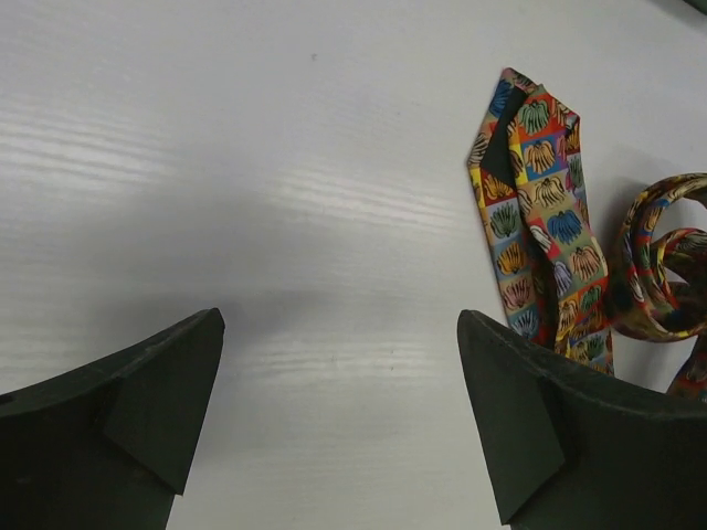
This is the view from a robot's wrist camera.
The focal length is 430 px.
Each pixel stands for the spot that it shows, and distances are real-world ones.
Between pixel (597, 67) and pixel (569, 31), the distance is 29 mm.
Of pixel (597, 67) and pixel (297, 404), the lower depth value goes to pixel (297, 404).
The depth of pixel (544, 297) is 243 mm.
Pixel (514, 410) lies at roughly 100 mm from the camera.
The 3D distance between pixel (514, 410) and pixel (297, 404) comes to 116 mm.
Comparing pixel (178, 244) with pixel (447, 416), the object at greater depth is pixel (447, 416).
